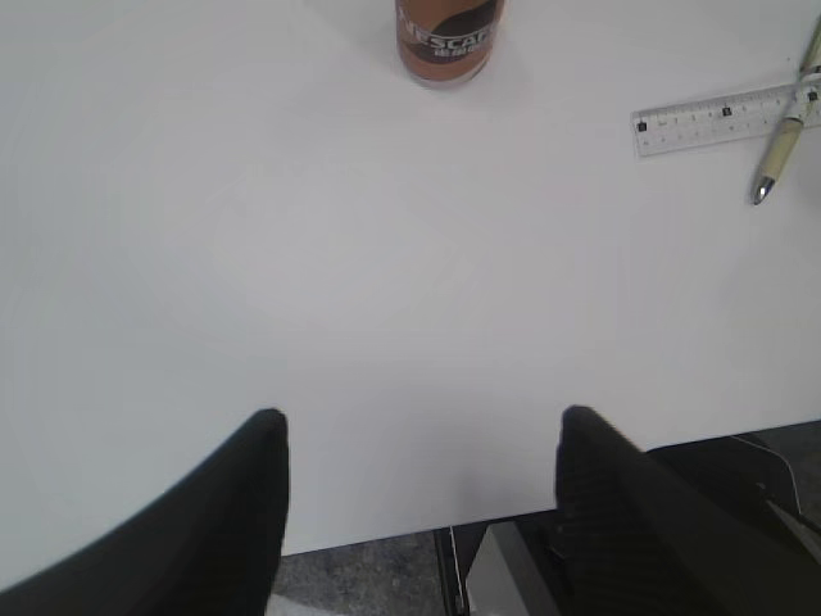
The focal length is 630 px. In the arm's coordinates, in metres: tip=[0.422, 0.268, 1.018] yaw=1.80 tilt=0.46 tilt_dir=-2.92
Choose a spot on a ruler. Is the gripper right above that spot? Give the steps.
Ruler: at (751, 114)
Spot straight below the gripper: (415, 379)
Offset right in the picture ≈ 0.203 m
Offset up in the picture ≈ 0.162 m
Picture right, in the arm's axes = (cos(yaw), sin(yaw)) = (cos(1.80), sin(1.80)) = (-0.227, 0.974)
Picture up, in the arm's axes = (-sin(yaw), cos(yaw)) = (-0.974, -0.227)
Move = offset right * picture right + offset up * picture up = 0.203 * (-0.227, 0.974) + 0.162 * (-0.974, -0.227) = (-0.204, 0.161) m
New position = tip + move = (0.422, 0.268) + (-0.204, 0.161) = (0.218, 0.429) m
Length of the move = sqrt((-0.204)^2 + 0.161^2) = 0.260 m
Lined up (within 0.02 m)? 0.260 >= 0.02, so no
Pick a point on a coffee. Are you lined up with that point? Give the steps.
Coffee: at (445, 35)
Spot straight below the gripper: (415, 379)
Offset right in the picture ≈ 0.014 m
Offset up in the picture ≈ 0.178 m
Picture right, in the arm's axes = (cos(yaw), sin(yaw)) = (cos(1.80), sin(1.80)) = (-0.227, 0.974)
Picture up, in the arm's axes = (-sin(yaw), cos(yaw)) = (-0.974, -0.227)
Move = offset right * picture right + offset up * picture up = 0.014 * (-0.227, 0.974) + 0.178 * (-0.974, -0.227) = (-0.177, -0.027) m
New position = tip + move = (0.422, 0.268) + (-0.177, -0.027) = (0.245, 0.241) m
Length of the move = sqrt((-0.177)^2 + (-0.027)^2) = 0.179 m
Lined up (within 0.02 m)? 0.179 >= 0.02, so no
